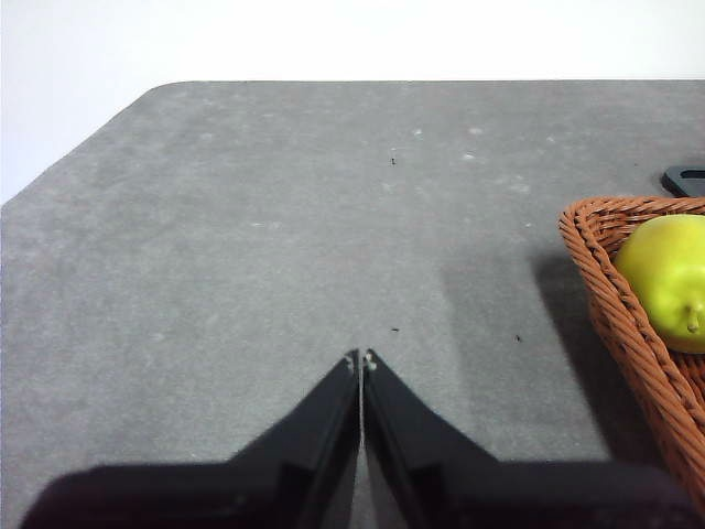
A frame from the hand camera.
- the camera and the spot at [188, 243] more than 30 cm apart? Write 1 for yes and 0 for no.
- 1
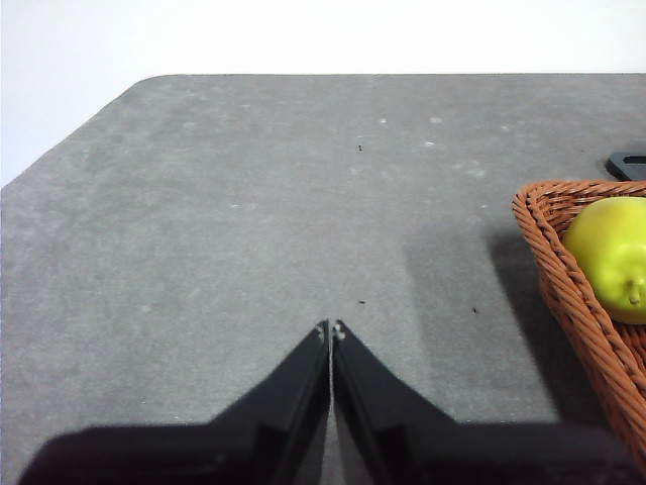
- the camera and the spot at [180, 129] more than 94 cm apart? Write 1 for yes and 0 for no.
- 0
